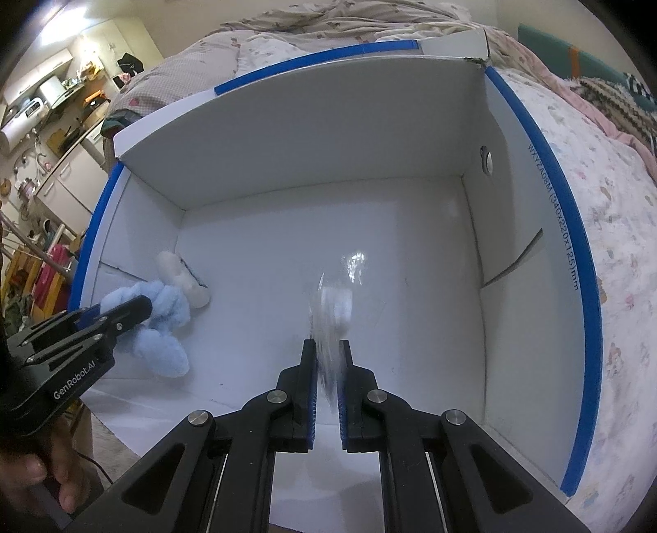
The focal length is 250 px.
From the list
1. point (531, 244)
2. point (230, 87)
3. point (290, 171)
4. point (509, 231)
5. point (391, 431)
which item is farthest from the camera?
point (230, 87)

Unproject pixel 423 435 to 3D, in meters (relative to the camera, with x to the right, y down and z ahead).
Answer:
(0.029, 0.045, 0.061)

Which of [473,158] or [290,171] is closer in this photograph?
[473,158]

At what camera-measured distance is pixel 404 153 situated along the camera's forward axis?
7.13 inches

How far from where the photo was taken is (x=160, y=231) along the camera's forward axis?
0.798 feet

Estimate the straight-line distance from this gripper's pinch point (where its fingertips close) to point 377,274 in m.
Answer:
0.086

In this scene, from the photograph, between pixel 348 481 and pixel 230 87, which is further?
pixel 230 87

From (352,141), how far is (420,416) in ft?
0.620

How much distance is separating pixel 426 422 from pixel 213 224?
270mm

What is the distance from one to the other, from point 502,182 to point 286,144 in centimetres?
16.3

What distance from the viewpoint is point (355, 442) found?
64mm

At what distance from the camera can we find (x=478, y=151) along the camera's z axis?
0.148 metres

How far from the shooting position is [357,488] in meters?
0.138

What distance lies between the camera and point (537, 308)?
90 mm

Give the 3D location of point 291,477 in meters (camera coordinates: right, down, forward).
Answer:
(-0.027, 0.147, 0.150)

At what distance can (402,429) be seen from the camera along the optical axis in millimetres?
61

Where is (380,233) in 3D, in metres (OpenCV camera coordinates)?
(0.044, -0.042, 0.201)

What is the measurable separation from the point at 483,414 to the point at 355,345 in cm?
11.4

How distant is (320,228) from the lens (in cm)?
21.7

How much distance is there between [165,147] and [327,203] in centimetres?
16.4

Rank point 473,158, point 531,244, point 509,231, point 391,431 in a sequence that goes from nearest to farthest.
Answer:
point 391,431, point 531,244, point 509,231, point 473,158

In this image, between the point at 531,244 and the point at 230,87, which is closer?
the point at 531,244

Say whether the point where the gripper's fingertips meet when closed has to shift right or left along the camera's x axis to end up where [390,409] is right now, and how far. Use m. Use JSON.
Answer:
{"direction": "right", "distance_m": 0.019}

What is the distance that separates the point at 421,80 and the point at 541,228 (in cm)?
11.5

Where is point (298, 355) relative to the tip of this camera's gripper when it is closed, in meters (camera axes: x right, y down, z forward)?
(-0.023, 0.018, 0.060)

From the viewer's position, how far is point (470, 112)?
0.124 m

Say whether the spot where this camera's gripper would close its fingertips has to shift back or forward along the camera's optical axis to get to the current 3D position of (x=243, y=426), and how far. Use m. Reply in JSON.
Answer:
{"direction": "back", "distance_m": 0.067}
